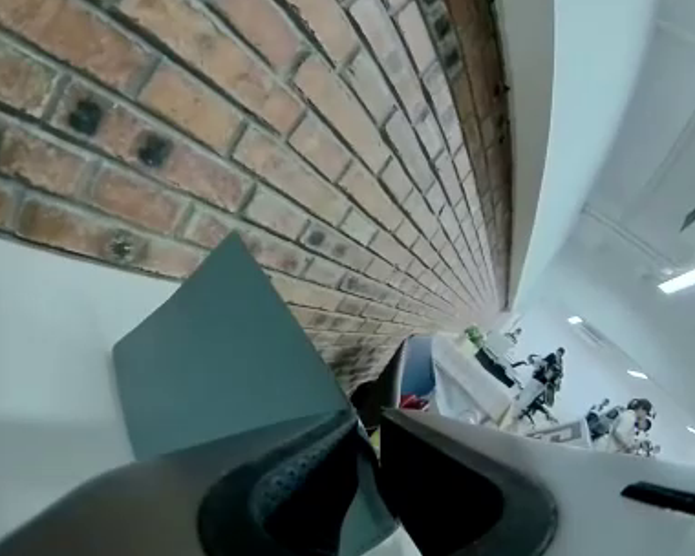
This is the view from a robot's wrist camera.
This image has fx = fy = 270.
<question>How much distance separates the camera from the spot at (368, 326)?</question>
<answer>35.1 inches</answer>
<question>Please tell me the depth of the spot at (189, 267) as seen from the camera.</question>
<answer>14.3 inches</answer>
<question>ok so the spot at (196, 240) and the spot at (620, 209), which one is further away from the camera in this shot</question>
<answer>The spot at (620, 209)</answer>
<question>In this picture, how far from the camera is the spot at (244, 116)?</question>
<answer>11.3 inches</answer>
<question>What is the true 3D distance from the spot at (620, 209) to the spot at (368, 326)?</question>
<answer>142.4 inches</answer>
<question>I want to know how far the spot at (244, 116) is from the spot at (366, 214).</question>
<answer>12.1 inches</answer>
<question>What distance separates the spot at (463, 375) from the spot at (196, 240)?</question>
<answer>63.2 inches</answer>
